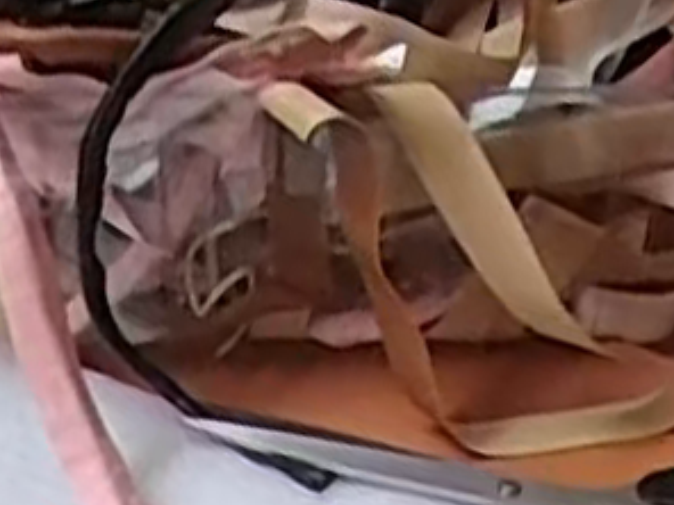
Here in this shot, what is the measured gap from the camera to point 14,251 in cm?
39.7

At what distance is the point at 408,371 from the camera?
0.440 metres

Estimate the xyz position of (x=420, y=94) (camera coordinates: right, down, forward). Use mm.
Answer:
(22, -42, 406)

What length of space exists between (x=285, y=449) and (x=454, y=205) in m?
0.085

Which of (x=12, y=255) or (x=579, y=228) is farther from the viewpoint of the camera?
(x=579, y=228)

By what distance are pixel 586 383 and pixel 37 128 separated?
18.1cm

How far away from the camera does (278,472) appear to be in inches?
16.82

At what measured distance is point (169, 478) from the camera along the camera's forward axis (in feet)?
1.406

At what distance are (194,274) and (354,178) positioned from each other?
94 millimetres

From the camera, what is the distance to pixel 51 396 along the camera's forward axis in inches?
15.83

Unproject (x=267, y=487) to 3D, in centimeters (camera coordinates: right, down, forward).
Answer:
(-1.9, 6.6, 42.4)

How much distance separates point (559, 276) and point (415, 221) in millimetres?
54

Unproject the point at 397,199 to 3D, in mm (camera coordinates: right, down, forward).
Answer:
(18, -16, 446)

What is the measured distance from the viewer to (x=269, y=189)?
44.2cm

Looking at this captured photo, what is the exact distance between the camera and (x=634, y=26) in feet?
1.498

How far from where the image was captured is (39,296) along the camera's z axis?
398 mm

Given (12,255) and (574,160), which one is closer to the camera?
(12,255)

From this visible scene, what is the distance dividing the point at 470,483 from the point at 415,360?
3.9cm

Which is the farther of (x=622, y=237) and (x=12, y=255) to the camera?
(x=622, y=237)

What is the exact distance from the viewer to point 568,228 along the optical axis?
457 mm

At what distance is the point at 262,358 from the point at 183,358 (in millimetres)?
26
